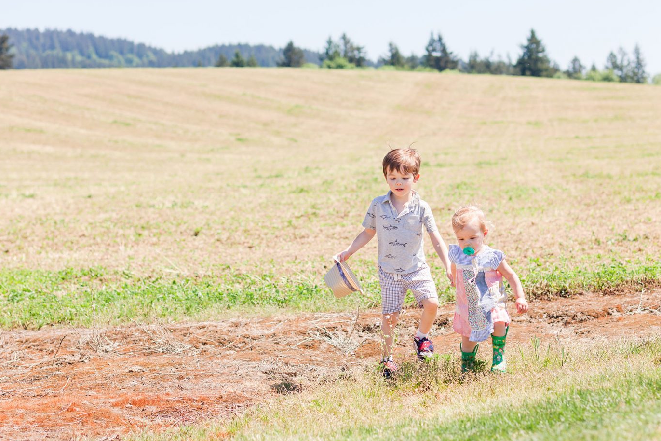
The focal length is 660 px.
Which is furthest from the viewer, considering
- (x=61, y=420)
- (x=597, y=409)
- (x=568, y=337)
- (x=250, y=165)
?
(x=250, y=165)

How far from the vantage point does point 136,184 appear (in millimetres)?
23641

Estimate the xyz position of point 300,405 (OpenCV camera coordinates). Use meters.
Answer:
(-0.23, 1.42, 5.05)

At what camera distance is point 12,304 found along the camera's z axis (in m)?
8.76

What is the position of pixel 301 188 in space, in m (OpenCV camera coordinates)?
(-0.91, -1.00, 20.83)

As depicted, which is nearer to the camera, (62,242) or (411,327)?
(411,327)

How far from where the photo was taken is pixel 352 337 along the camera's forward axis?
693 cm

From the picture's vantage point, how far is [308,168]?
2715 cm

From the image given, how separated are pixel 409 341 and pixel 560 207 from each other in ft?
33.7

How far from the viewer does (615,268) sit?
8601 millimetres

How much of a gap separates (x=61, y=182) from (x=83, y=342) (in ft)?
61.7

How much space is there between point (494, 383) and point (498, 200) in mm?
12794

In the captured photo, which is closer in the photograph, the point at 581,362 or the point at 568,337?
the point at 581,362

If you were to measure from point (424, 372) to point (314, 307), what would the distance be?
284cm

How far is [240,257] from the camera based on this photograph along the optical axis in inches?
453

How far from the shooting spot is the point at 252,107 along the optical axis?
51018mm

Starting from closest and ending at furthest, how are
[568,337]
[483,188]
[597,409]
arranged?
1. [597,409]
2. [568,337]
3. [483,188]

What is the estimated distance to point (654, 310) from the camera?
7.00m

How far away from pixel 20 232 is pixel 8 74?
164 ft

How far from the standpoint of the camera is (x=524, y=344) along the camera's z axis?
6292 millimetres

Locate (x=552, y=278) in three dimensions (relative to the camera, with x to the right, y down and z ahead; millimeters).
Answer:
(2843, 743, 8321)

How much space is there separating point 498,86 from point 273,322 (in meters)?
63.7

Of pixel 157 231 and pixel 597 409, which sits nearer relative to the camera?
pixel 597 409
